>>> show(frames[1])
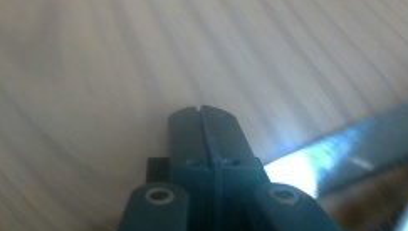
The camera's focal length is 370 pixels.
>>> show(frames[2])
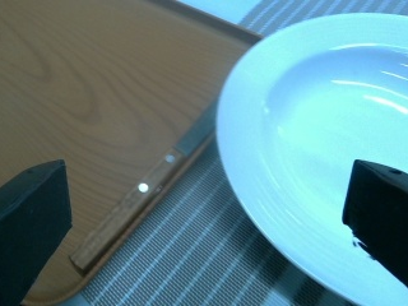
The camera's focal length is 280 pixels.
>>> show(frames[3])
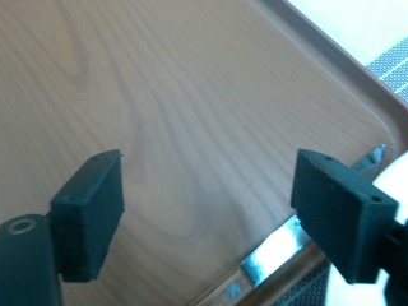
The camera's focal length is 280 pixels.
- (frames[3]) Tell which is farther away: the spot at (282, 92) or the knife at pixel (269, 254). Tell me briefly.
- The spot at (282, 92) lies farther out.
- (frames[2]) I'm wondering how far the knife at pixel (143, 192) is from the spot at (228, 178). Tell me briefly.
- About 6.5 cm, straight-line.
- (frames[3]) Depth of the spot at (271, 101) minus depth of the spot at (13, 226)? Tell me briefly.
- The spot at (271, 101) sits 11.7 cm further back.
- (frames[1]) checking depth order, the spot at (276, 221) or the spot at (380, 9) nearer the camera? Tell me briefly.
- I'd say the spot at (276, 221).
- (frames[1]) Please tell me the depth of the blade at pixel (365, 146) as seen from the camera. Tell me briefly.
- About 11.8 cm.
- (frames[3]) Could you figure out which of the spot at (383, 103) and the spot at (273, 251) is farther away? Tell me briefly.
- The spot at (383, 103) sits farther back.
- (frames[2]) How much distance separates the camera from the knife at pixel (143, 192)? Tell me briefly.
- I'd say 19.3 cm.
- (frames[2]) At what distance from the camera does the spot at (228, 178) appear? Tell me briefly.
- Maybe 16.4 cm.
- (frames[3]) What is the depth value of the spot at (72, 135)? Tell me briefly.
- Its depth is about 16.5 cm.
